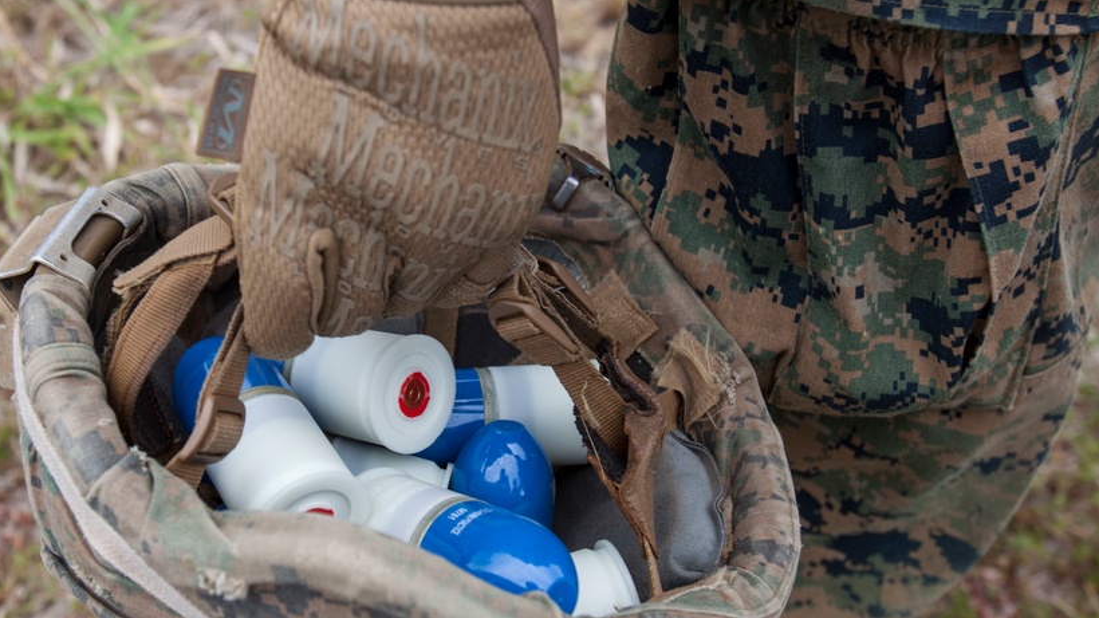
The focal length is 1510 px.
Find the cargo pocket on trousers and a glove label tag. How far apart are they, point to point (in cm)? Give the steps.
Cargo pocket on trousers: at (922, 211), depth ≈ 56.5 cm
Glove label tag: at (227, 115), depth ≈ 55.1 cm
Offset across the image ≈ 26.1 cm
Depth offset = 56.5 − 55.1 = 1.4 cm
Total distance = √(offset across the image² + depth offset²) = √(26.1² + 1.4²) = 26.1 cm
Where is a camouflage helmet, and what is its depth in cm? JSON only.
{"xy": [355, 589], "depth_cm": 45.7}
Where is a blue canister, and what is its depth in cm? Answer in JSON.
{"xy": [472, 536], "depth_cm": 54.4}
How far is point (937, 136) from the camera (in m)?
0.54
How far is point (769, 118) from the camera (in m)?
0.57
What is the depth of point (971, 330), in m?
0.59
